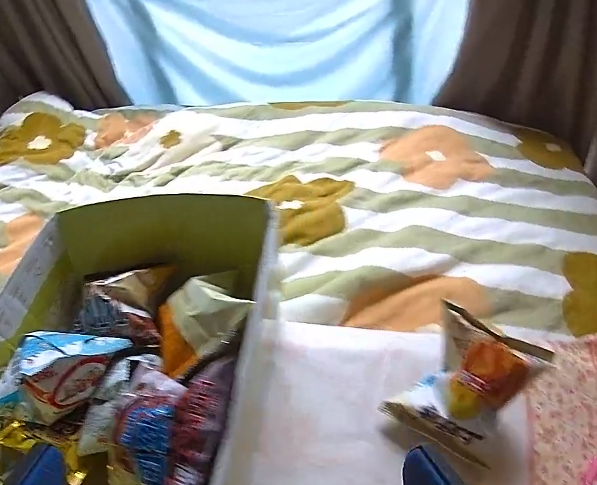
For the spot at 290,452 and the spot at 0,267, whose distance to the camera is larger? spot at 0,267
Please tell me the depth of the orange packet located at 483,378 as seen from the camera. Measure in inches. 10.7
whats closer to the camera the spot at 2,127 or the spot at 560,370 spot at 560,370
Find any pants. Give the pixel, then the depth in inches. No pants visible
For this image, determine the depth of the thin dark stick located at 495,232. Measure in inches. No thin dark stick visible
